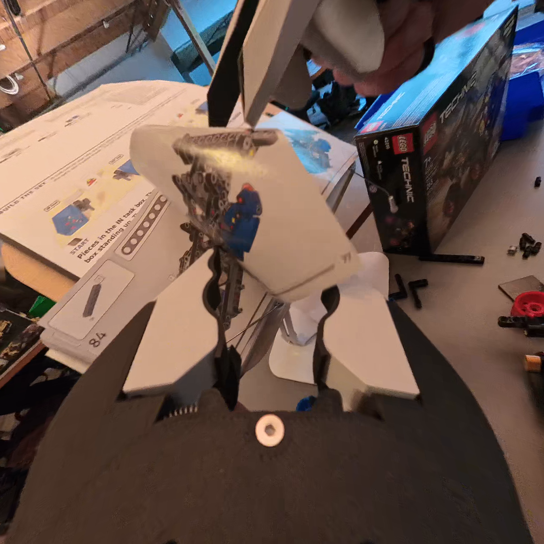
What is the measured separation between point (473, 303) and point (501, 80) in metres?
0.313

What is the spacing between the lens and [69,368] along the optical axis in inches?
59.17

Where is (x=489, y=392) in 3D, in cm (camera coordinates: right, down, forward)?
(20.5, 11.4, 21.6)

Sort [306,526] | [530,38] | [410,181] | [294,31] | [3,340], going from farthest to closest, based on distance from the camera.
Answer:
[3,340] > [530,38] > [410,181] > [294,31] > [306,526]

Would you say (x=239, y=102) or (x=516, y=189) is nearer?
(x=239, y=102)

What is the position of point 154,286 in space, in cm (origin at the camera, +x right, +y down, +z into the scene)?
(-8.7, 1.0, 17.0)

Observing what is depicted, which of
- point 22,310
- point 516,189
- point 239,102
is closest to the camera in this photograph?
point 239,102

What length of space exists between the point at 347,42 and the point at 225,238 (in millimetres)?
101

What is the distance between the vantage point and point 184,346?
0.237 ft

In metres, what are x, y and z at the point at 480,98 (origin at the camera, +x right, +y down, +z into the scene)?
(0.261, -0.217, 0.286)

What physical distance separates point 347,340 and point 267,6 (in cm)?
12.1

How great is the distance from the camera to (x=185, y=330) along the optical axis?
78 millimetres

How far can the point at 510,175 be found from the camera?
0.355m

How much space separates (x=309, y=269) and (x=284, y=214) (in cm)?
2.5

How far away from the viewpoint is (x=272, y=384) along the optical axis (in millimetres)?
332

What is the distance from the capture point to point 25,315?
1252 mm

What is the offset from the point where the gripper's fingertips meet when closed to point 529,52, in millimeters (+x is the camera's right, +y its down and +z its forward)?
(438, -358, 237)

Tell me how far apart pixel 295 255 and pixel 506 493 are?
3.22 inches

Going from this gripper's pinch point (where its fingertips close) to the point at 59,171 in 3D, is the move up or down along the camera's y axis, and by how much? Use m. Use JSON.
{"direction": "up", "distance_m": 0.080}

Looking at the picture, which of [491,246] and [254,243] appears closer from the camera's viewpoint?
[254,243]

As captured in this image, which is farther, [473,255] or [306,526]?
[473,255]

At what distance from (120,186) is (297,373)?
30.5cm

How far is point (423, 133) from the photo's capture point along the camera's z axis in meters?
0.230

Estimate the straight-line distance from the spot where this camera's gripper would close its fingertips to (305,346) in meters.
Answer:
0.233

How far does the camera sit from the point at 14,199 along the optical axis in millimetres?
197

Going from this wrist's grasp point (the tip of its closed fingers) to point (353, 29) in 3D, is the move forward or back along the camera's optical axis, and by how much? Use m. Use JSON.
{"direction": "back", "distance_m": 0.054}

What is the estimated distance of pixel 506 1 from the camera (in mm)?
997
